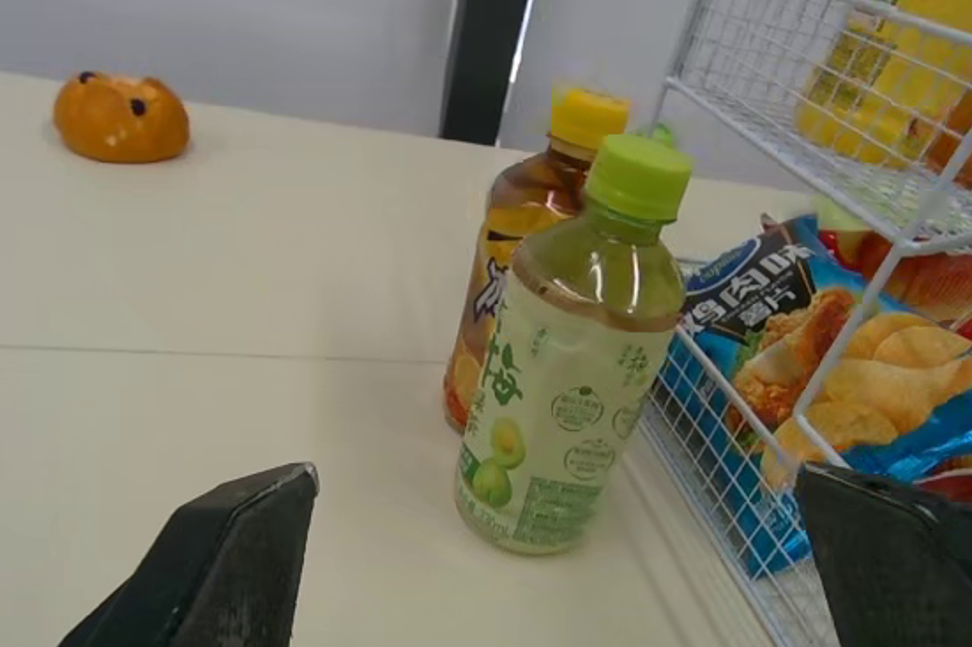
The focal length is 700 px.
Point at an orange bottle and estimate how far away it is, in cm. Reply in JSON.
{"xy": [536, 191], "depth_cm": 26.8}
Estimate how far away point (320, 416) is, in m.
0.320
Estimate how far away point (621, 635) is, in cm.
26.1
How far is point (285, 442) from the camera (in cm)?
30.1
